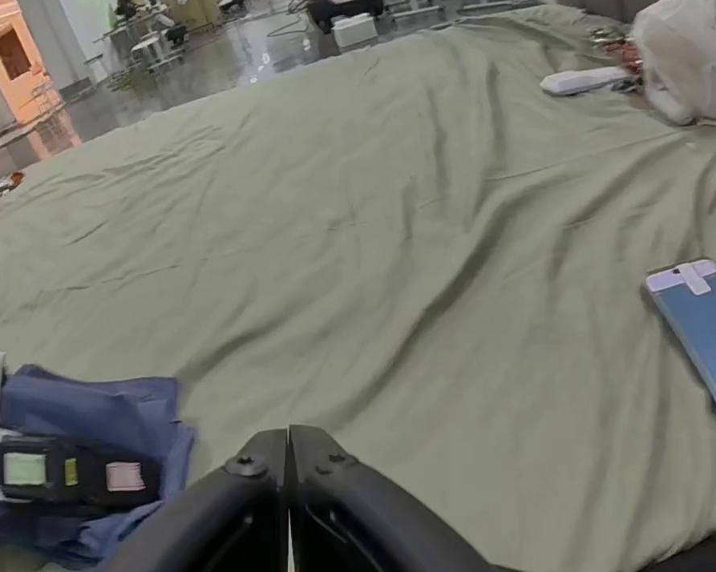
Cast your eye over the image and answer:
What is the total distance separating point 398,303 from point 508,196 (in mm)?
168

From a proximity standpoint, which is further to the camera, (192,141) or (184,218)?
(192,141)

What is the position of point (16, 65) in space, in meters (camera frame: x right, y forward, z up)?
(-5.448, 5.307, 3.480)

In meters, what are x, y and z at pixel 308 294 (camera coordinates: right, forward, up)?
(-0.043, 0.396, -0.008)

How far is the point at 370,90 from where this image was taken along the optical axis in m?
0.76

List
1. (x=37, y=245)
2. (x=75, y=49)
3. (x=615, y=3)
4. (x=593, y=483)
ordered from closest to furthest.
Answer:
(x=593, y=483) < (x=37, y=245) < (x=615, y=3) < (x=75, y=49)

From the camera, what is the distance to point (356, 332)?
0.35 meters

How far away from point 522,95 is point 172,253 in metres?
0.52

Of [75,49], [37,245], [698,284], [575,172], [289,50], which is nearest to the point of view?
[698,284]

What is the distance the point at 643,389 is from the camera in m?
0.25

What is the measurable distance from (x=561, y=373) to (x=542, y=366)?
0.56 inches

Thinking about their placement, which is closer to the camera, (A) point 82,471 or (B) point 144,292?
(A) point 82,471

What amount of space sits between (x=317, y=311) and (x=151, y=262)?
0.800 ft

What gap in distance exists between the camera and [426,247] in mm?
406

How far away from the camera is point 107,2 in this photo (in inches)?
216.35

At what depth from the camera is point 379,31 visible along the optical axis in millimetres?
3329

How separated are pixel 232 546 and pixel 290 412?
24.1 cm

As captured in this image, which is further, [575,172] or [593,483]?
[575,172]

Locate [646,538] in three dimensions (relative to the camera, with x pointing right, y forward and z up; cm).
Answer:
(15.5, 19.0, -13.6)

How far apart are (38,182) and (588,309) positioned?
117.6 centimetres

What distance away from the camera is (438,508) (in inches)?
9.37

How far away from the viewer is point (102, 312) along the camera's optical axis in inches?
17.42

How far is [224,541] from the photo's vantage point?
0.07 meters
